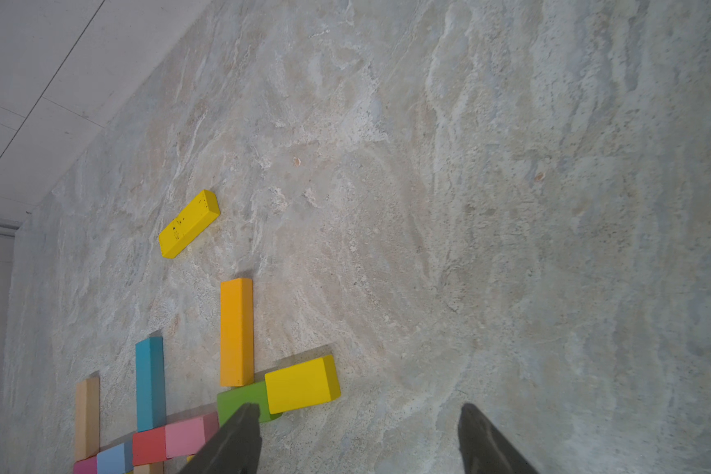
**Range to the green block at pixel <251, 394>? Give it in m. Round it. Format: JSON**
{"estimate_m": 0.24}

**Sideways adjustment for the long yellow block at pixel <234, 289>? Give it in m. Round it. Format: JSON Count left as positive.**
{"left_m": 0.12}

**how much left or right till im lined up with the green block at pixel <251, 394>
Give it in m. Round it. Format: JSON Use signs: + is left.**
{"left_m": 0.09}

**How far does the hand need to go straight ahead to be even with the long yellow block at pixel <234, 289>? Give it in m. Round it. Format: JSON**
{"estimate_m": 0.16}

